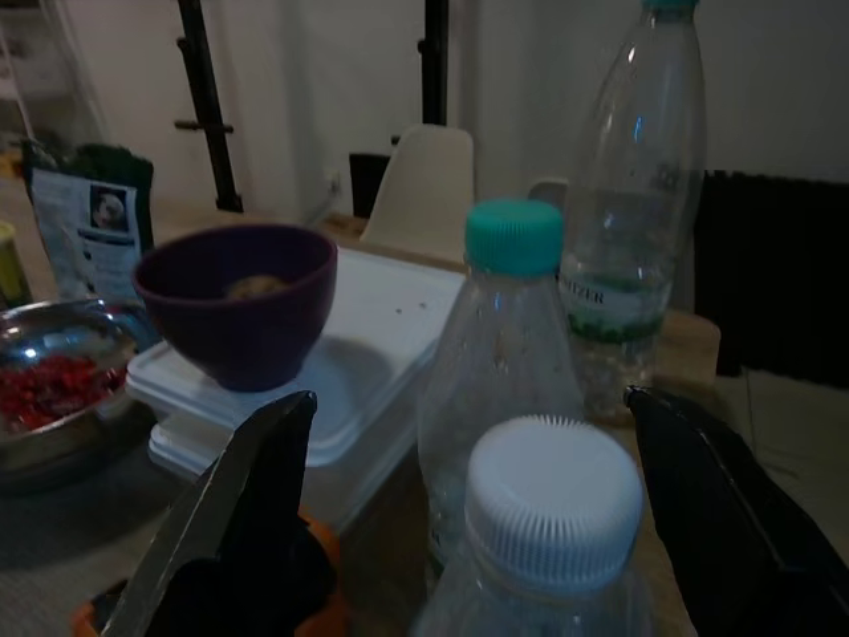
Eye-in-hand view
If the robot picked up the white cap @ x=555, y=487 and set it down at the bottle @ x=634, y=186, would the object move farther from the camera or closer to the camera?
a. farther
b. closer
a. farther
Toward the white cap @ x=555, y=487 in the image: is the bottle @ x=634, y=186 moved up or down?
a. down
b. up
a. down
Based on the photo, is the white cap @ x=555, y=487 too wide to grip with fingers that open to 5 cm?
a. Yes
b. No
b. No
